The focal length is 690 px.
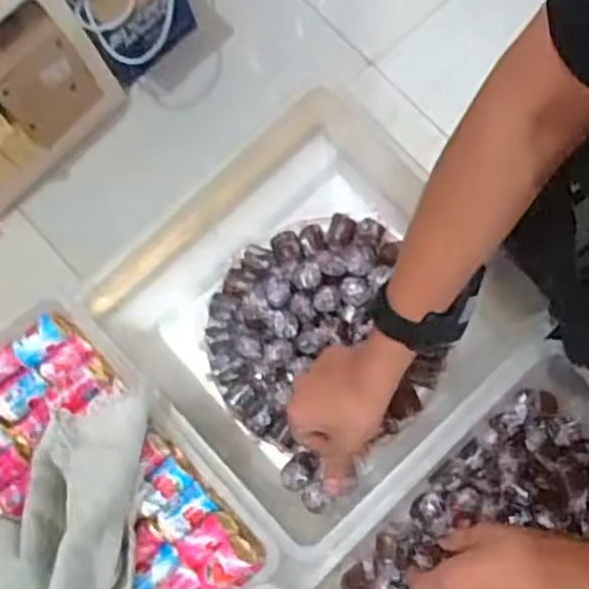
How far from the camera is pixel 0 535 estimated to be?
0.472 m

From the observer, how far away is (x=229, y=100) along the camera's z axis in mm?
1514

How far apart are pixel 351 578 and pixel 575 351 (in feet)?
0.906

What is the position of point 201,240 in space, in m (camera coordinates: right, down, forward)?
(-0.088, -0.050, 0.695)

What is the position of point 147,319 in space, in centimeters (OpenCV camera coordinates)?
(-13.8, 2.8, 67.7)

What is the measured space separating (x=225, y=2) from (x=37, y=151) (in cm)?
46.1

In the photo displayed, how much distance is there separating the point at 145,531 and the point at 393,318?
0.829ft

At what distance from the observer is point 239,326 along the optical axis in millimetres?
665

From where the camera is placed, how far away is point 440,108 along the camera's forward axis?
1321mm

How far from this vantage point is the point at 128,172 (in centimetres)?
147.6

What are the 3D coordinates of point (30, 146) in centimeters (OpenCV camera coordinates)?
(-44.4, -24.6, 125.6)

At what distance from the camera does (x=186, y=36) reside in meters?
1.401

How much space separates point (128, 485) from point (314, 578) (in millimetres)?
156

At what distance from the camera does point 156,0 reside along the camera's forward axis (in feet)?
4.351

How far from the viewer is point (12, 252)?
1.397m

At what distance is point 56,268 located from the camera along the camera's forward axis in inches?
57.49

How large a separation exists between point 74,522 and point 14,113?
2.980 feet
